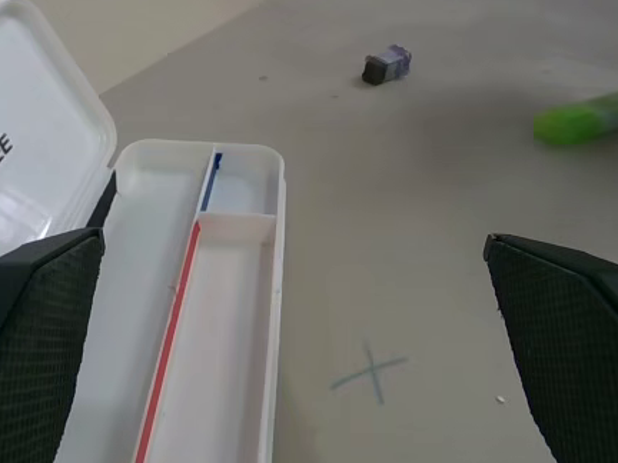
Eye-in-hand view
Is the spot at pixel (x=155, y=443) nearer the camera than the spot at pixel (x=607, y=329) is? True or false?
False

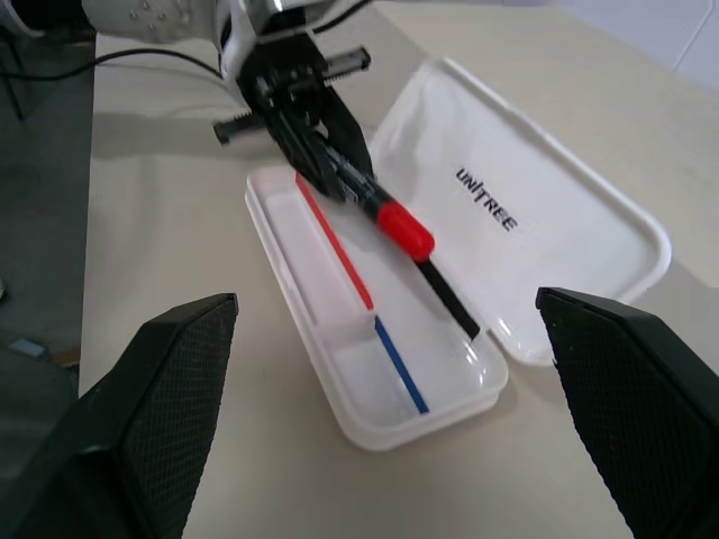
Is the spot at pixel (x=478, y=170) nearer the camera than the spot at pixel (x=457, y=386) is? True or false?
False

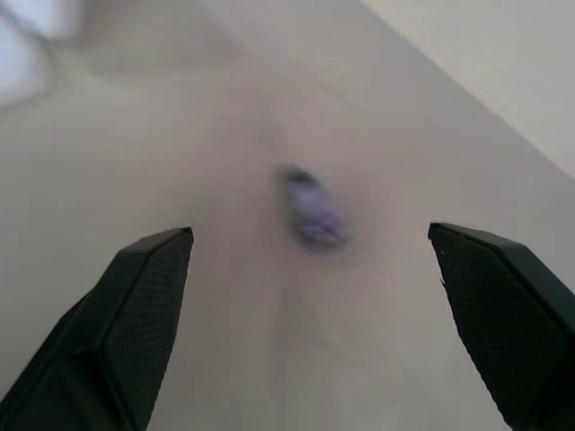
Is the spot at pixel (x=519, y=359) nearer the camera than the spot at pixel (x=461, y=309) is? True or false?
True

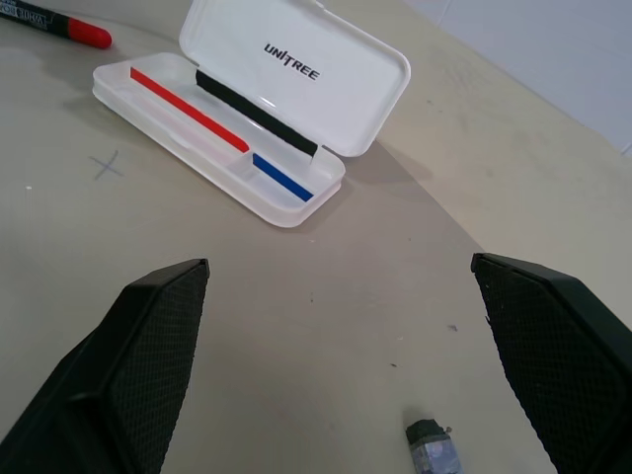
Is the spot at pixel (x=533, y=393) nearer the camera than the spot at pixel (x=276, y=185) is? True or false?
True

